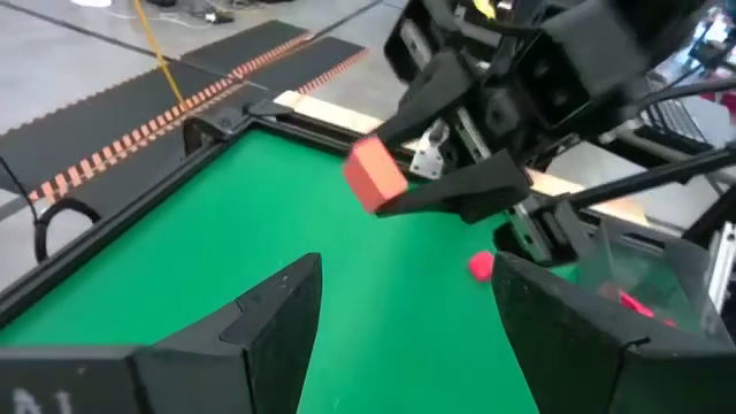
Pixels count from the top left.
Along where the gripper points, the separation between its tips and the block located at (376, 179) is 8 cm.
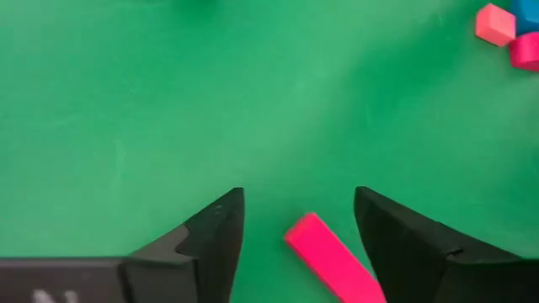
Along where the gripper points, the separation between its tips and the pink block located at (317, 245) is 5 cm.
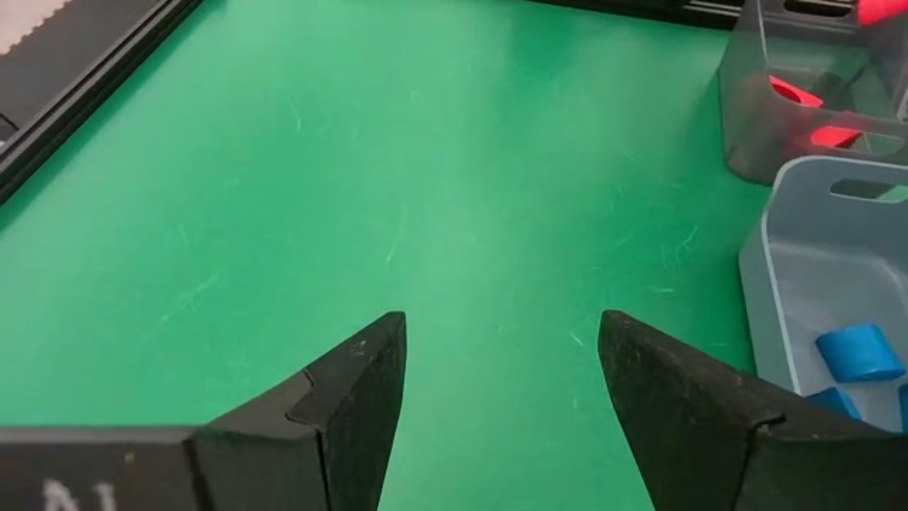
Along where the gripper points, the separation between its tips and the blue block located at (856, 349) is 15 cm.
